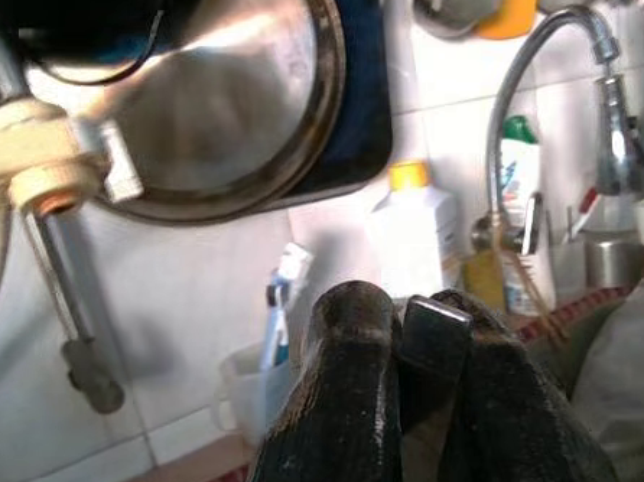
Prompt: Is distance camera to pixel 361,68 smaller than 1 meter?
Response: Yes

Prompt: Checking: how far is pixel 422,149 from my camera right now?
Response: 0.685 meters

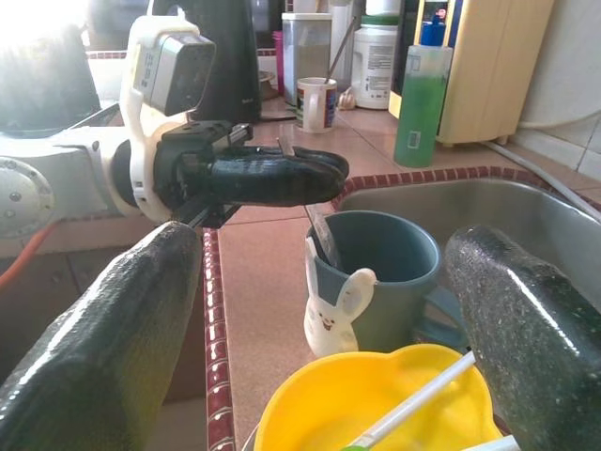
Prompt: Is distance camera to pixel 282,78 smaller than 2 meters?
Response: Yes

Prompt: Checking: how far is pixel 451,79 from my camera right now?
Response: 0.570 meters

